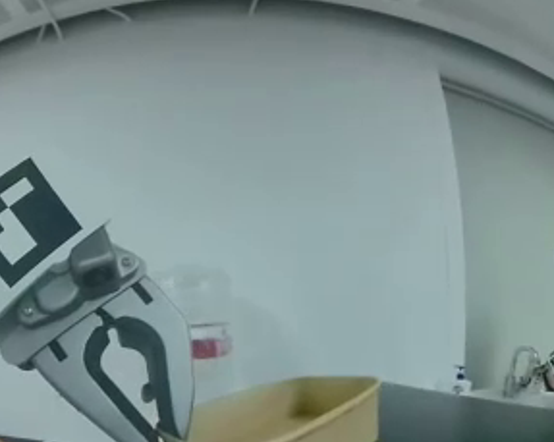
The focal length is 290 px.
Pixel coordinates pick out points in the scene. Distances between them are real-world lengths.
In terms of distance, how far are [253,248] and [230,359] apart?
421 mm

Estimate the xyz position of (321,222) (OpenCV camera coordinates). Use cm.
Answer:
(16.7, 0.4, 112.2)

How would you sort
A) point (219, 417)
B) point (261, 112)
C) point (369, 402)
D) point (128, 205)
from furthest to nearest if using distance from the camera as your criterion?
point (261, 112) > point (128, 205) > point (219, 417) > point (369, 402)

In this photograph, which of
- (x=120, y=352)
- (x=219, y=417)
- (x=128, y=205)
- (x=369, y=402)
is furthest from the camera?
(x=128, y=205)

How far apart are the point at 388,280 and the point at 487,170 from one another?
0.995 m

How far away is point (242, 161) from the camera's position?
1.169 meters

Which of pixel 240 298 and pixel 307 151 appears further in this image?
pixel 307 151

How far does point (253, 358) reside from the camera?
94.4 centimetres

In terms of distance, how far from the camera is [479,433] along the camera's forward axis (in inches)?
8.92

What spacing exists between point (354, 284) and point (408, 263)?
0.253 metres

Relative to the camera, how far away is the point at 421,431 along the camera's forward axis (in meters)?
0.252

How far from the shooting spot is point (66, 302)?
0.140 m

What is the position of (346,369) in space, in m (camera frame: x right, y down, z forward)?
(0.258, 0.535, 0.956)

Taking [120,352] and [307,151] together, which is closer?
[120,352]

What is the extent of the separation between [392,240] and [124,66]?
1397mm

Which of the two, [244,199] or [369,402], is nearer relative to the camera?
[369,402]

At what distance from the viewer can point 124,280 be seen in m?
0.165

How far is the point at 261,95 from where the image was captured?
127.5cm

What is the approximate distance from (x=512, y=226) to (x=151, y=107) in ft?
6.158

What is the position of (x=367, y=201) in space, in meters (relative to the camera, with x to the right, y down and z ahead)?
(0.358, -0.087, 1.170)

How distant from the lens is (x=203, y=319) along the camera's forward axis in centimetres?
76.5

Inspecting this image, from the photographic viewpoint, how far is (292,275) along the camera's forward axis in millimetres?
1049

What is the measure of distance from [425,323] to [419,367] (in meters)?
0.184
